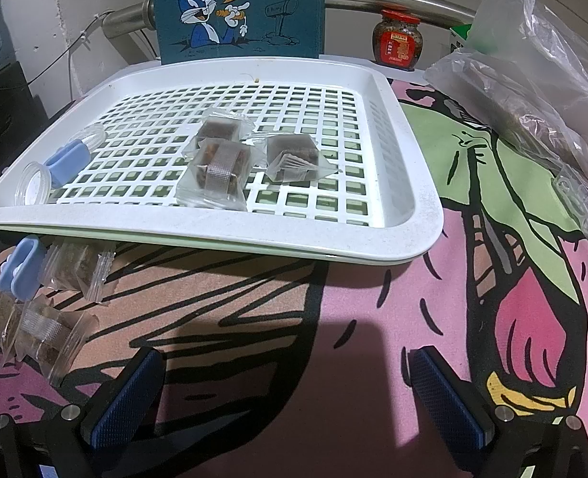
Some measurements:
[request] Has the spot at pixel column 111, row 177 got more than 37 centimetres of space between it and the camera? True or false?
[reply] False
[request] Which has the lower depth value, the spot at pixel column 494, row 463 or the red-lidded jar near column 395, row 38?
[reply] The spot at pixel column 494, row 463
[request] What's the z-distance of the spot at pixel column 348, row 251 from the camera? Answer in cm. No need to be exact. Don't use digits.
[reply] Ten centimetres
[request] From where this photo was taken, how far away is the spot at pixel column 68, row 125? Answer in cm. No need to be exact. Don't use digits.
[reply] Twenty-two centimetres
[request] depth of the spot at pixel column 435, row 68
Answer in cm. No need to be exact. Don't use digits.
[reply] Thirty-one centimetres
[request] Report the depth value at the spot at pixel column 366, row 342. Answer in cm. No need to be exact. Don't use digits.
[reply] Twelve centimetres
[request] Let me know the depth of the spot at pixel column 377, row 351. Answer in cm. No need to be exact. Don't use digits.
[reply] Eleven centimetres
